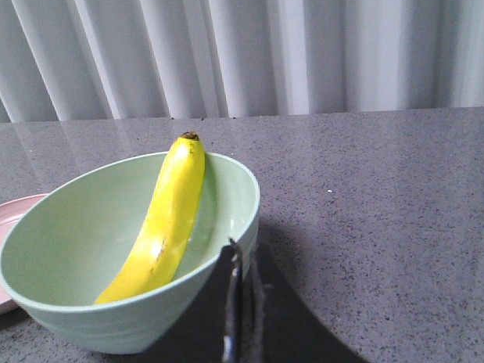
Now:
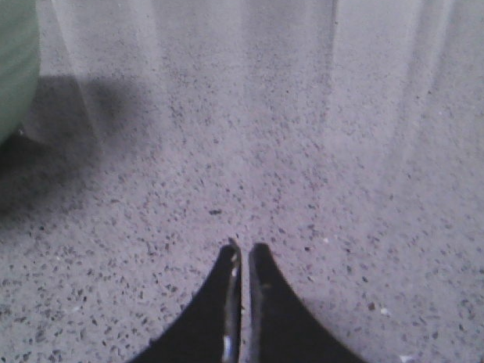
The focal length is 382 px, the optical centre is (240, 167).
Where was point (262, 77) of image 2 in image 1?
[426, 240]
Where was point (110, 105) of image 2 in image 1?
[292, 258]
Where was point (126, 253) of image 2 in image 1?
out of view
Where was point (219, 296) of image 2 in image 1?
on the gripper
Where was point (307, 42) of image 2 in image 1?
[471, 196]
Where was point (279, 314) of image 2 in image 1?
on the gripper
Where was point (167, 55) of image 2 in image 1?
[334, 201]
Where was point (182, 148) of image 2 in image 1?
[358, 323]
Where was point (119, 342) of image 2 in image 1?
out of view
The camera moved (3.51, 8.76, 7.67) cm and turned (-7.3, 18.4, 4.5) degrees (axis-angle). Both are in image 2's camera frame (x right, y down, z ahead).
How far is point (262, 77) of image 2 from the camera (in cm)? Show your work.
Same point in image 1: (426, 240)
Lens distortion: small
Without the rotation = (426, 240) rotated by (7.3, -18.4, -4.5) degrees = (292, 177)
Disparity in y = 177 - 77 = 100 px
Pixels from centre = 177 - 167 = 10 px
Depth = (focal length * move down - pixels from centre * move ahead) / disparity = (382 * 8.76 - 10 * 7.67) / 100 = (3346.32 - 76.7) / 100 = 3269.62 / 100 = 32.7 cm
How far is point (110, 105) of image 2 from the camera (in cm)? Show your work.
Same point in image 1: (292, 258)
Lens distortion: small
Without the rotation = (292, 258) rotated by (7.3, -18.4, -4.5) degrees = (173, 208)
Disparity in y = 208 - 105 = 103 px
Pixels from centre = 208 - 167 = 41 px
Depth = (focal length * move down - pixels from centre * move ahead) / disparity = (382 * 8.76 - 41 * 7.67) / 103 = (3346.32 - 314.47) / 103 = 3031.85 / 103 = 29.4 cm
